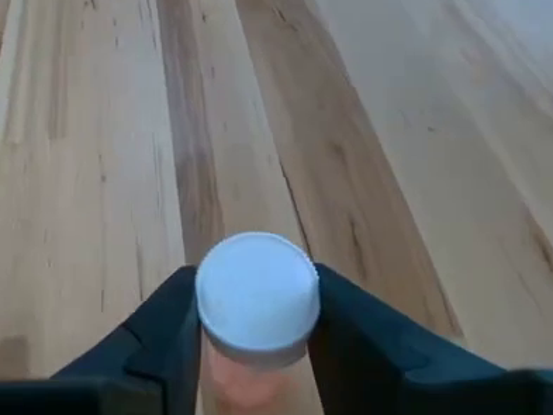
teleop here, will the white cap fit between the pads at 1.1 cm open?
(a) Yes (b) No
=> (b)
